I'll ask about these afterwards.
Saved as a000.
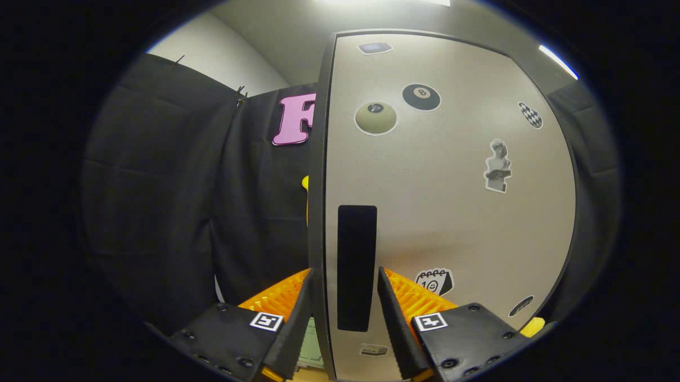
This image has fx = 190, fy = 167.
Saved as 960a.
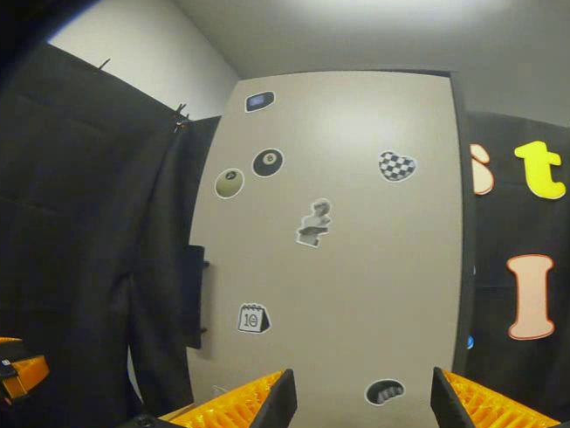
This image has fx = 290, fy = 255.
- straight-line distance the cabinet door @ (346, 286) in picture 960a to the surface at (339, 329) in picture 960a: 6.0 centimeters
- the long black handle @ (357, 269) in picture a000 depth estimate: 16.0 centimeters
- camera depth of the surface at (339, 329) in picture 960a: 29.5 centimeters
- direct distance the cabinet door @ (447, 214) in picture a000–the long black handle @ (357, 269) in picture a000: 11.0 centimeters
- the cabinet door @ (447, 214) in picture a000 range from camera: 15.5 centimeters
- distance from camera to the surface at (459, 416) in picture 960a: 6.3 centimeters
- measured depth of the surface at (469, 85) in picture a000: 15.6 centimeters
